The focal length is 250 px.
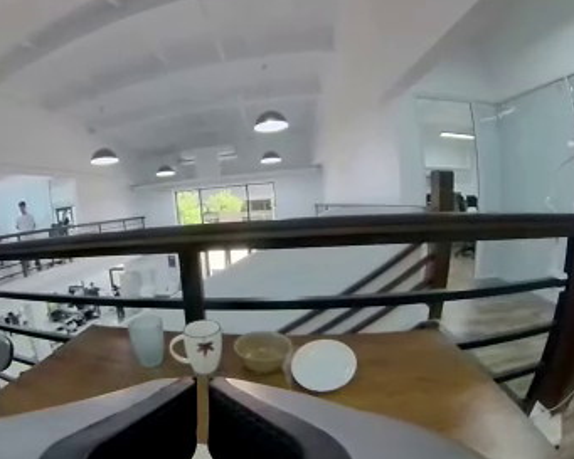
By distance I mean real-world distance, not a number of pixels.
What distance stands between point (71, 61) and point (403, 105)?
13.715 ft

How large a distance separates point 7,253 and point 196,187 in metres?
4.344

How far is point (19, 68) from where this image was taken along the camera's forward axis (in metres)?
1.803

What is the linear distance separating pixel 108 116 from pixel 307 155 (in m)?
3.823

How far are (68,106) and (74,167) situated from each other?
41.08 inches

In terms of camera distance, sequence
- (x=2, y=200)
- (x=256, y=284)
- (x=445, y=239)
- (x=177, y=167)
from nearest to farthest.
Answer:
(x=445, y=239), (x=256, y=284), (x=2, y=200), (x=177, y=167)

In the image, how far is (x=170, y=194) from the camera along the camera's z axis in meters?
4.677

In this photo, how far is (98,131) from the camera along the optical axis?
145.92 inches

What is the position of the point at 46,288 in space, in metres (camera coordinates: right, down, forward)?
(-3.550, 0.854, 2.660)

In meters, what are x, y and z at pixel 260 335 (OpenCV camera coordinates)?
(-0.051, 0.230, 0.530)

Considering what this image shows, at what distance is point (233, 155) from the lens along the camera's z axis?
5012 mm

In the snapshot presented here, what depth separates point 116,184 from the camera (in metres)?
4.186

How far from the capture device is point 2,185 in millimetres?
2439

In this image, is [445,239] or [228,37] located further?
[228,37]

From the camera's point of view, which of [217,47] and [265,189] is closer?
[217,47]

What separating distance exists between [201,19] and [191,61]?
700 mm

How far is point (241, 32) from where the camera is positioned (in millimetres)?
2778

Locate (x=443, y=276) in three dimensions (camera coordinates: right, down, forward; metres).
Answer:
(1.366, 0.373, 2.166)

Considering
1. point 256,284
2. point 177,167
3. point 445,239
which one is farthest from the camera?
point 177,167

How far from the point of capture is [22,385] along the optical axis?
28.2 centimetres

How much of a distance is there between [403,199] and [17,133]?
535.2 cm

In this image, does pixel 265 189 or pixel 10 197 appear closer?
pixel 10 197

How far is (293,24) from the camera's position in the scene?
9.246ft
